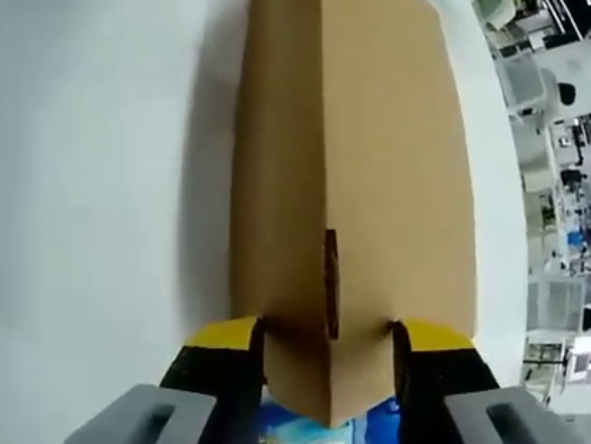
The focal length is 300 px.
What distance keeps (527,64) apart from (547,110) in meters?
0.50

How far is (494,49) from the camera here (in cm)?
179.6

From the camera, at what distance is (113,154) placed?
0.460ft

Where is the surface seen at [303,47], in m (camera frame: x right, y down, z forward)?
(0.003, -0.081, 0.124)

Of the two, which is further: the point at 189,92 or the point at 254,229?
the point at 189,92

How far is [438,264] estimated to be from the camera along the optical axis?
5.76 inches

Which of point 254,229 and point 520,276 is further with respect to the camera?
point 520,276

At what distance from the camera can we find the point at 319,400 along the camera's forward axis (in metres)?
0.10

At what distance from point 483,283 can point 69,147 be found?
0.56 meters

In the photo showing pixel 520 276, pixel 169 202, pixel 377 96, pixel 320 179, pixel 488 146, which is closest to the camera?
pixel 320 179

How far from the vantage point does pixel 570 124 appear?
10.198 ft

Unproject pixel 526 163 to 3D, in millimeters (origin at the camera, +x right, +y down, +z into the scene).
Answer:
(2271, -517, 2301)

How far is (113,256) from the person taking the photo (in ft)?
0.46

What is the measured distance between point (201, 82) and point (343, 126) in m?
0.11

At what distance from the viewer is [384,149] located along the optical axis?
12.8cm

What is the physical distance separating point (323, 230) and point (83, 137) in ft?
0.45

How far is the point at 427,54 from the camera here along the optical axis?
0.561 ft

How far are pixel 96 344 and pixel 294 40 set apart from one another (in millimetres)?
191

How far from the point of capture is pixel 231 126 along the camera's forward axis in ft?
0.61

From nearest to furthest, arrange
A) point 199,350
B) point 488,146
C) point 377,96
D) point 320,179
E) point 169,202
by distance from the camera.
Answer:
point 199,350
point 320,179
point 377,96
point 169,202
point 488,146

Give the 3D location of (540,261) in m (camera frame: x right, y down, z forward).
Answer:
(1.867, 0.375, 1.752)

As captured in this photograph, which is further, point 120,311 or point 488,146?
point 488,146

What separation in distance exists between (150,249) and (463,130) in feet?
0.72
